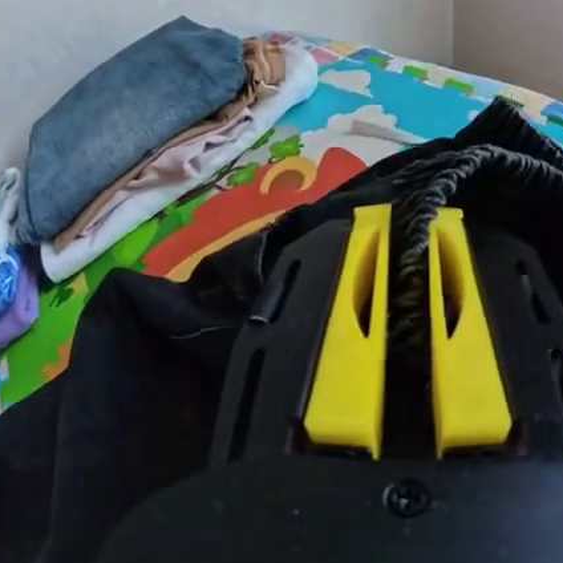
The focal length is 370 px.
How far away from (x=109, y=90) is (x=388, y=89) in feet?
1.662

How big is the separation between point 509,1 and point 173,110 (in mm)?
1366

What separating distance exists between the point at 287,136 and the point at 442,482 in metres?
0.595

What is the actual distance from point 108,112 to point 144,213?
0.185 meters

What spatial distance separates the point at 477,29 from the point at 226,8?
3.585 feet

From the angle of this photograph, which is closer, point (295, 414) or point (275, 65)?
point (295, 414)

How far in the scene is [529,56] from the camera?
1091 millimetres

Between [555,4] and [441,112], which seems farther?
[555,4]

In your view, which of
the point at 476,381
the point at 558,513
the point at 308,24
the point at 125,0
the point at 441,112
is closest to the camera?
the point at 558,513

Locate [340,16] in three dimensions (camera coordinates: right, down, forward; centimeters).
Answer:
(14.1, -86.6, 103.1)

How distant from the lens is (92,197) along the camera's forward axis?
543 mm

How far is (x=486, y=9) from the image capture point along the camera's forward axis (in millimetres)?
1073

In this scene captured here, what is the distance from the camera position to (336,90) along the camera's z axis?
60.9cm

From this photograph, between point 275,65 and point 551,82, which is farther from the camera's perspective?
point 551,82

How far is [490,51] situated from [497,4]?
0.230 meters

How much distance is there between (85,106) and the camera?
0.617 metres

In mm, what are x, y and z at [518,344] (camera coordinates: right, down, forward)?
(48, 15, 68)

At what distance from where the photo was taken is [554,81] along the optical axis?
108.6 centimetres

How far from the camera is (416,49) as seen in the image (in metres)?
1.294

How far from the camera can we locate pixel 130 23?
754 mm

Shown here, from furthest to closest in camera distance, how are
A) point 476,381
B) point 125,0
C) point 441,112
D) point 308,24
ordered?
point 308,24
point 125,0
point 441,112
point 476,381

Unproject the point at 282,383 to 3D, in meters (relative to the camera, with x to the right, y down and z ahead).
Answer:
(-0.001, 0.021, 0.078)

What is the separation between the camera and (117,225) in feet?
1.896
